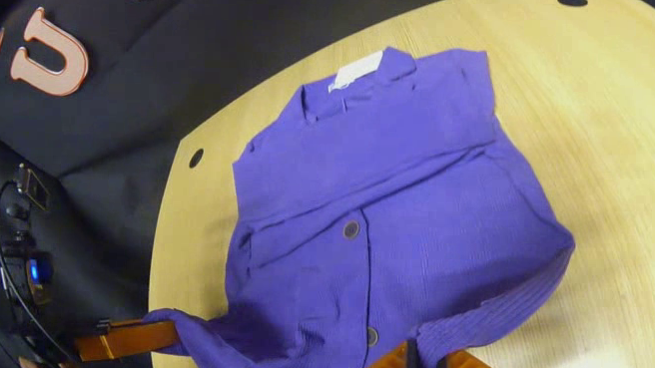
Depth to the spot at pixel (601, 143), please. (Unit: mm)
223 mm

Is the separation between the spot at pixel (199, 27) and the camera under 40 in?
Yes

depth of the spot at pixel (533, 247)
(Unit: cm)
21.6 cm

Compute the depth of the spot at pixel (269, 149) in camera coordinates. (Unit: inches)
20.0 in

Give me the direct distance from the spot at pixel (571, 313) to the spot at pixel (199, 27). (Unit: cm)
70.6 cm

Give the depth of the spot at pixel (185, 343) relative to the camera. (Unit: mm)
268 mm

